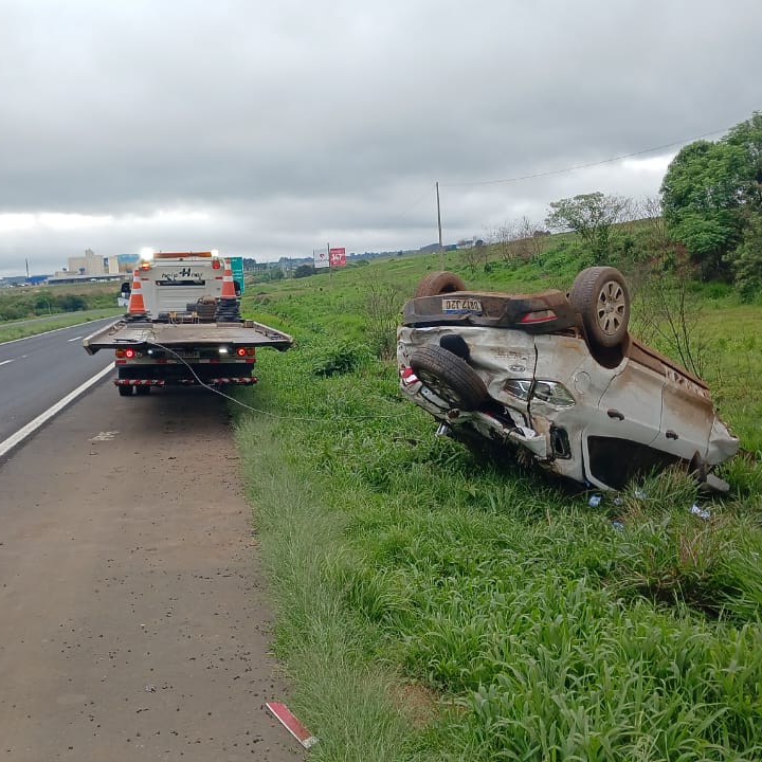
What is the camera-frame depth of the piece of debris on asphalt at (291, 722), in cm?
321.1
